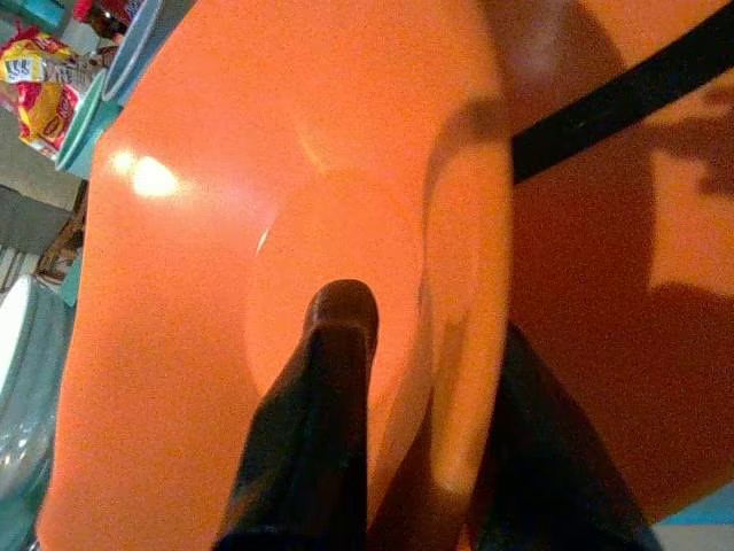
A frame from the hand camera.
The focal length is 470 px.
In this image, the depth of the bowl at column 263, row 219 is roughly 18.7 cm.
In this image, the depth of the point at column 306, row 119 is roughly 16.2 cm.
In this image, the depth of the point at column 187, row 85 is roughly 18.1 cm.
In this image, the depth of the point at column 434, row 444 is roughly 6.1 cm.
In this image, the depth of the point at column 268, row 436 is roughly 6.2 cm.
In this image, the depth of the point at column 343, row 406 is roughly 6.2 cm.
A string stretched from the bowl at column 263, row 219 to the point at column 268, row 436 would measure 13.5 cm.
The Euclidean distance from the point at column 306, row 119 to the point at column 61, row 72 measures 41.2 cm.
